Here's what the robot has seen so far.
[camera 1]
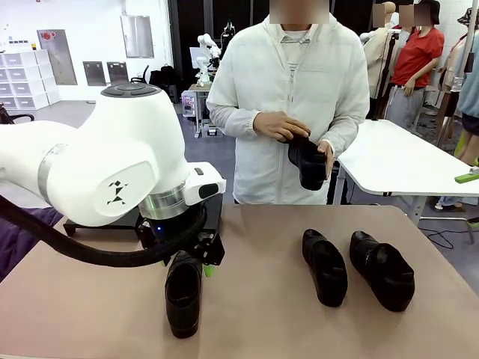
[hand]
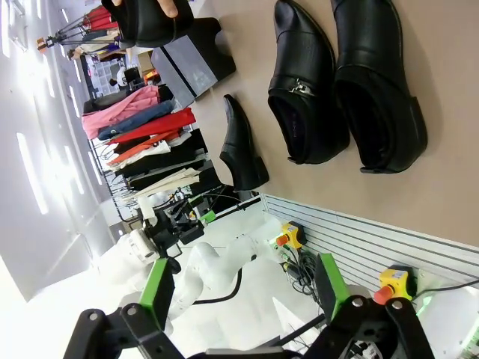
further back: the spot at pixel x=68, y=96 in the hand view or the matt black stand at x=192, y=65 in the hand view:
the spot at pixel x=68, y=96 in the hand view
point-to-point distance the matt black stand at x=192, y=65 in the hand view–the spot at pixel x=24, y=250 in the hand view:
2617 mm
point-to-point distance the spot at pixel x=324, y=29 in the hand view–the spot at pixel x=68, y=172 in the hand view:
5040 mm
